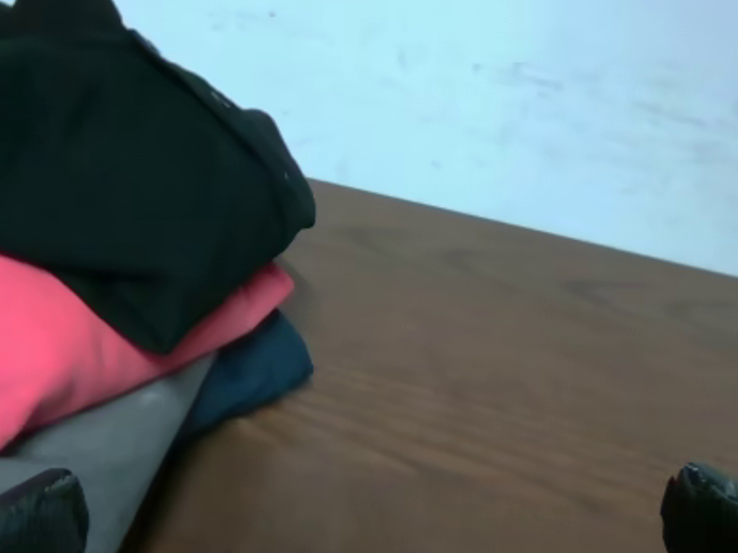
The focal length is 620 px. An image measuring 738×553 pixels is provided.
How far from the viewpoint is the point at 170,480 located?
287 millimetres

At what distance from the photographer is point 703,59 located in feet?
1.719

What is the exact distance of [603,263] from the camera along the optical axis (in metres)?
0.579

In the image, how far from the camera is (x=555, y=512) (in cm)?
31.5

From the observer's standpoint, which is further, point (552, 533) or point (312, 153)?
point (312, 153)

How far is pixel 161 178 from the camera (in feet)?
0.772

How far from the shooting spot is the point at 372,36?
1.772 feet

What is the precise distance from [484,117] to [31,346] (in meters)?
0.454

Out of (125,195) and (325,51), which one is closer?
(125,195)

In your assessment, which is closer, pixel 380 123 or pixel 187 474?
pixel 187 474

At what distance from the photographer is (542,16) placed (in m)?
0.519

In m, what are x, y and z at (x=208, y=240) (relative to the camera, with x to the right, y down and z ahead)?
(-0.061, -0.014, 0.236)

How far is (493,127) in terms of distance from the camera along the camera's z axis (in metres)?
0.569

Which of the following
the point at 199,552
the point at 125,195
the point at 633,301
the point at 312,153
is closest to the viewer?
the point at 125,195

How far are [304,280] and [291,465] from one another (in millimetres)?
174

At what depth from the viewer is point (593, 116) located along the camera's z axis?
21.84 inches

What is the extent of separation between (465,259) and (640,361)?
163mm

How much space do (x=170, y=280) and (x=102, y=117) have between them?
0.070 meters

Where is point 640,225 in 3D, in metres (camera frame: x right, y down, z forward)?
(0.269, -0.050, 0.601)

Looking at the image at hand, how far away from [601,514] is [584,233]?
1.148 ft

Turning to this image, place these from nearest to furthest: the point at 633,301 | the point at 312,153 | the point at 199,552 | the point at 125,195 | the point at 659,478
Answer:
the point at 125,195, the point at 199,552, the point at 659,478, the point at 633,301, the point at 312,153

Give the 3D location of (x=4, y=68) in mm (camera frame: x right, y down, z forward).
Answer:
(-130, -74, 220)

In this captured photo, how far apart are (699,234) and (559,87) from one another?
21.0cm
